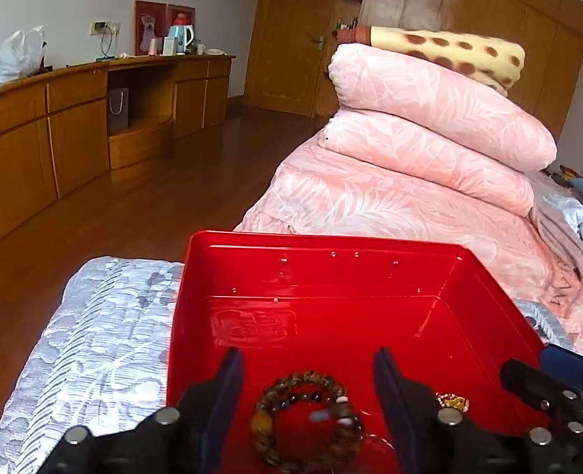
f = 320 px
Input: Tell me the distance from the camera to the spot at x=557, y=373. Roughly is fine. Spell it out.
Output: Thirteen centimetres
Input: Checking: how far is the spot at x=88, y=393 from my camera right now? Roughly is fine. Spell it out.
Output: Seventeen centimetres
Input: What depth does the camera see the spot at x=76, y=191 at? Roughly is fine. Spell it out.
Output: One hundred thirty-seven centimetres
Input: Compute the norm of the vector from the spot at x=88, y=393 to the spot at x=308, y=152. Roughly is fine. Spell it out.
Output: Seventy-four centimetres
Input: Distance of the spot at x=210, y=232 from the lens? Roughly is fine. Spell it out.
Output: Twenty-three centimetres
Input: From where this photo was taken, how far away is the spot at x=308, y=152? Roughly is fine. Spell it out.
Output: Eighty-one centimetres
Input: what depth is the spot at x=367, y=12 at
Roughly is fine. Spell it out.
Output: Two hundred fifty-one centimetres
